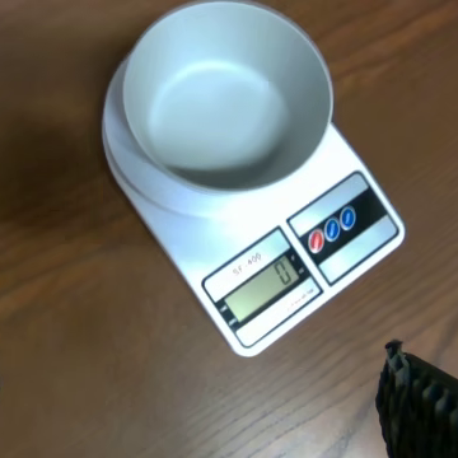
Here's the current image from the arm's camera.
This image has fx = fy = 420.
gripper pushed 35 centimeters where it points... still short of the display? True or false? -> false
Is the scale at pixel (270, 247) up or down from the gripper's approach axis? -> down
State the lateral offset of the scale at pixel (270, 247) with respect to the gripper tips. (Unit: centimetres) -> right: 5.5 centimeters
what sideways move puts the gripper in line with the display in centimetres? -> right: 5.9 centimeters
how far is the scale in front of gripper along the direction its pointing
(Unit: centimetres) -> 17.7 centimeters
